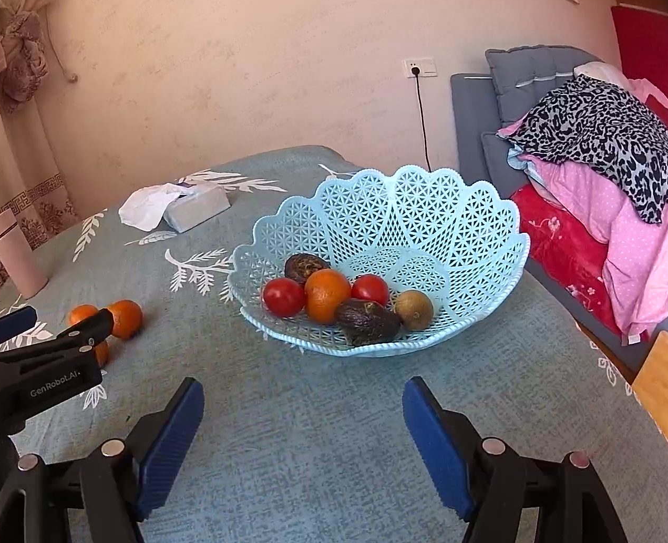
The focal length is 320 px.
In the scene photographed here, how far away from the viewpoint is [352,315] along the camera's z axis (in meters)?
0.192

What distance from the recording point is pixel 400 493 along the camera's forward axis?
12.4cm

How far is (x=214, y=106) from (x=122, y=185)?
1.506ft

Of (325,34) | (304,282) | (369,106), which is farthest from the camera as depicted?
(369,106)

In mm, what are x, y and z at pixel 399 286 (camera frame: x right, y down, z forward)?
(52, 11, 250)

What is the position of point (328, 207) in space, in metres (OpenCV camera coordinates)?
(-0.005, -0.062, 0.312)

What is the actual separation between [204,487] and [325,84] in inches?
51.95

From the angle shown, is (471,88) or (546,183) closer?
(546,183)

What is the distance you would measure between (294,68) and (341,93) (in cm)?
21.9

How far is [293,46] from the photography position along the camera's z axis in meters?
1.017

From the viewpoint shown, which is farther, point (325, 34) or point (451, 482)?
point (325, 34)

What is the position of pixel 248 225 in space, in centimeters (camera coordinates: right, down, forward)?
(-10.8, -6.1, 40.3)

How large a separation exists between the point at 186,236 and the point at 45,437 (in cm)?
31.4

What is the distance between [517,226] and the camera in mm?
196

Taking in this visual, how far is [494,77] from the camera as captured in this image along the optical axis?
1.160 metres

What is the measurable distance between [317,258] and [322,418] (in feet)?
0.440

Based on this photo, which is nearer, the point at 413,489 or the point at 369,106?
the point at 413,489

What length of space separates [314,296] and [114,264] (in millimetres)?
349

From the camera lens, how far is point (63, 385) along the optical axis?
10.2 cm

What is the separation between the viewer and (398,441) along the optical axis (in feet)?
0.487

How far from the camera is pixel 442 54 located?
1217 millimetres

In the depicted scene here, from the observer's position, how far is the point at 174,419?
3.12 inches

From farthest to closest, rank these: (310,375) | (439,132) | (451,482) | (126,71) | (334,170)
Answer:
(439,132) > (126,71) > (334,170) > (310,375) > (451,482)
